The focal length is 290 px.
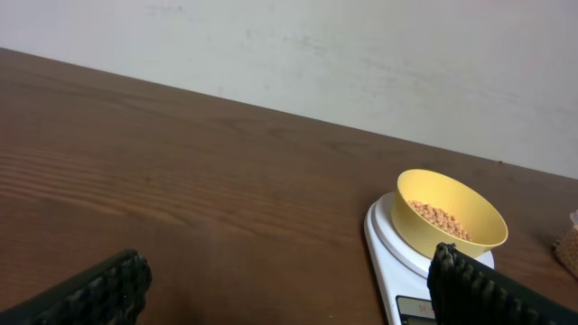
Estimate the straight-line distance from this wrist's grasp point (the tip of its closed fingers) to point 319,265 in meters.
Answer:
0.227

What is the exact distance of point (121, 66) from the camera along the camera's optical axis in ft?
1.822

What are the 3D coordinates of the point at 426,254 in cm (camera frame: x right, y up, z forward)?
(13.8, -9.4, 29.9)

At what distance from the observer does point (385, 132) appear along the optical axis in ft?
2.159

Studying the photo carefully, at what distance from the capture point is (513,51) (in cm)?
57.4

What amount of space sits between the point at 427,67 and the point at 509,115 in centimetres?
24.0

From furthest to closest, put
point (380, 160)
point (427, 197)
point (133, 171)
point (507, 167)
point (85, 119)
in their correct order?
1. point (507, 167)
2. point (380, 160)
3. point (85, 119)
4. point (427, 197)
5. point (133, 171)

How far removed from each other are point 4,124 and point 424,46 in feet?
2.188

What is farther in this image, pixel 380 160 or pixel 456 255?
pixel 380 160

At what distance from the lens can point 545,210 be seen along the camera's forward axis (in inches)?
22.01

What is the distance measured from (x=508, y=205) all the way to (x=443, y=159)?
0.492 feet

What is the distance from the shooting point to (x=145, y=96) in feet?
1.705

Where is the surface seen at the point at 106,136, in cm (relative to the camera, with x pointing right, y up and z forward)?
(-25.0, 3.5, 39.3)

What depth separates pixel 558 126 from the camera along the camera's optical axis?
0.672 m

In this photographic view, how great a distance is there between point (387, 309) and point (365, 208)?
16.0 centimetres

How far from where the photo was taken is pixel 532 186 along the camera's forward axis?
0.646 meters

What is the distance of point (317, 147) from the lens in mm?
526

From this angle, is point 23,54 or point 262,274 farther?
point 23,54

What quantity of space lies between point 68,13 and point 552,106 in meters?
0.984

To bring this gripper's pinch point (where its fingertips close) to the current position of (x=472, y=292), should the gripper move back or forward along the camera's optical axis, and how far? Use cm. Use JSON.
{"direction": "back", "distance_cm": 1.9}

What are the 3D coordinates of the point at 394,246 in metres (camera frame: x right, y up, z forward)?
(0.109, -0.089, 0.310)

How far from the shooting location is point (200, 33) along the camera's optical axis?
1.745 feet

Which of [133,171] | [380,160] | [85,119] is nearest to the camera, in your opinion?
[133,171]

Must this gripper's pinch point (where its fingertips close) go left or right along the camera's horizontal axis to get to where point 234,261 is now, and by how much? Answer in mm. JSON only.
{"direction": "left", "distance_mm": 54}

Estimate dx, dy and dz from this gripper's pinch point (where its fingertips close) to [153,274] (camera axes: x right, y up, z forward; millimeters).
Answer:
(-118, -63, 156)

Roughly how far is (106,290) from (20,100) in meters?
0.488

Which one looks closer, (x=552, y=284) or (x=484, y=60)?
(x=552, y=284)
